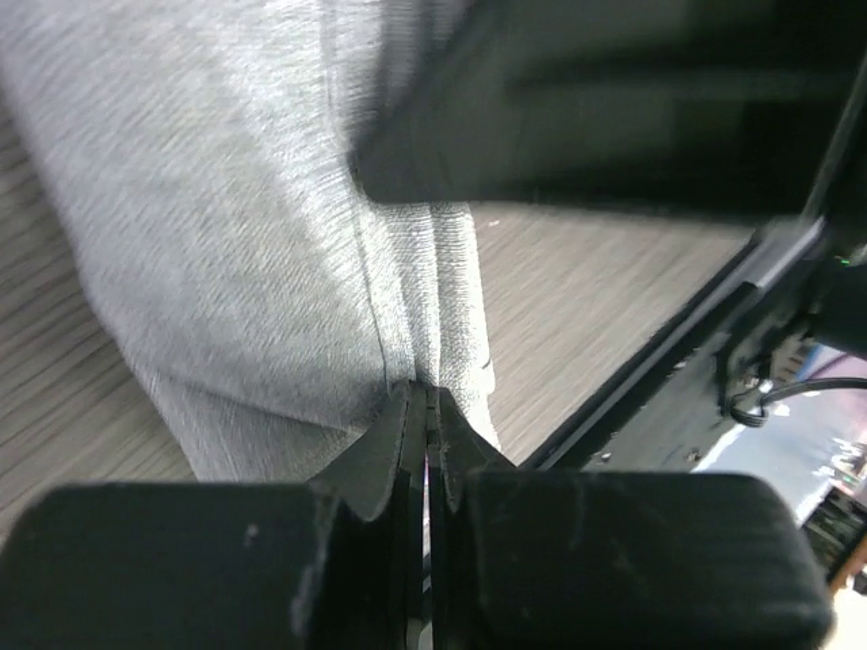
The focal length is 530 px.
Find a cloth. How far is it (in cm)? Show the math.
Position in the image: (266, 301)
Edge pixels: (73, 246), (467, 211)
Apparent size = sqrt((467 - 73)^2 + (246 - 211)^2) = 396 px
True size ≈ 8.5 cm
Distance = focal length * true size / apparent size = 530 * 8.5 / 396 = 11.4 cm
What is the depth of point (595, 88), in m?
0.085
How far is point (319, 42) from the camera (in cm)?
10.3
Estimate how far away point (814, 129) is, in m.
0.075
